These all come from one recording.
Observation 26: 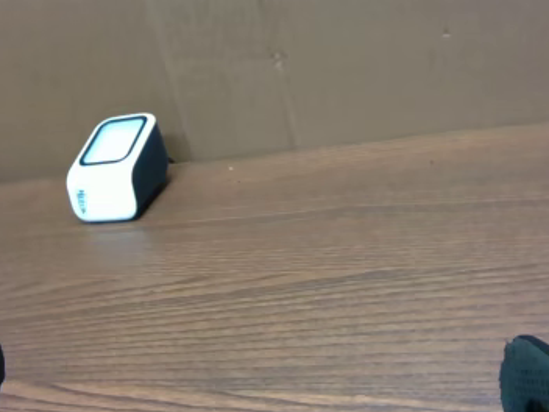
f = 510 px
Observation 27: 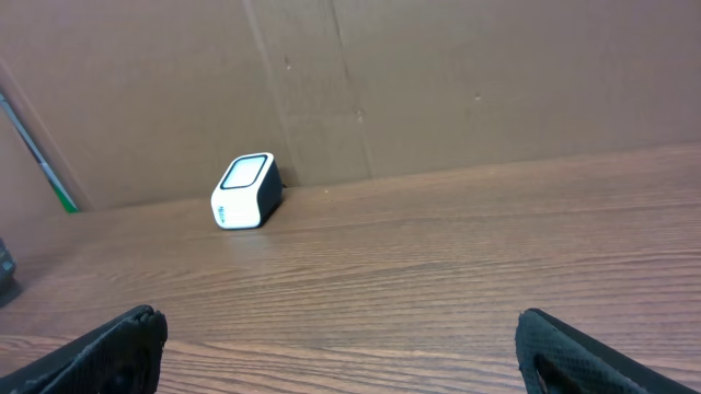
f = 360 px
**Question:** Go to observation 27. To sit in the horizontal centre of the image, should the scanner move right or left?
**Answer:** right

